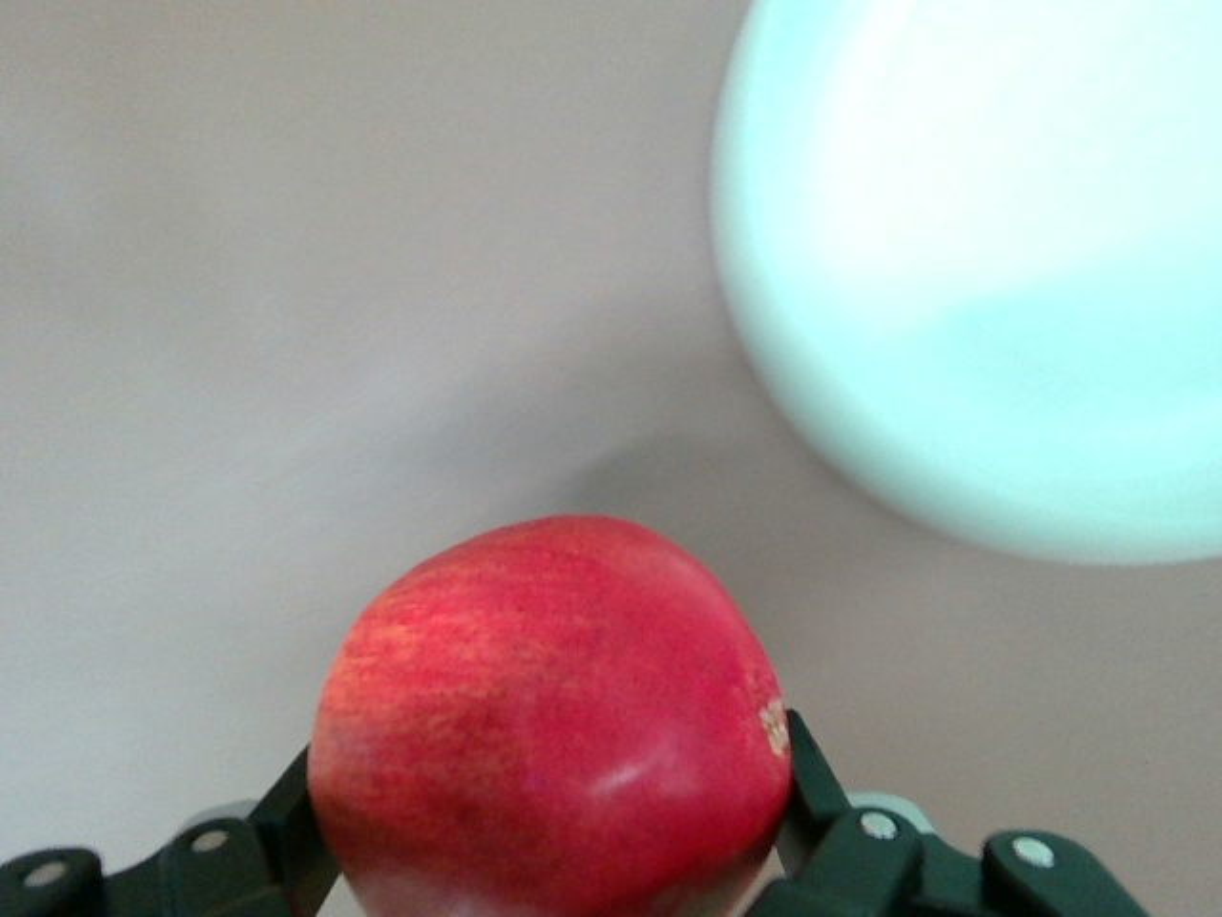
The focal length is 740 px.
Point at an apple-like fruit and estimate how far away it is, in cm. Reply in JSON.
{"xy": [548, 726], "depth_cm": 10.3}
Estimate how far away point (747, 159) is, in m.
0.22
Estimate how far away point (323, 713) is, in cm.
11.7
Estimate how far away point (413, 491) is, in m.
0.30
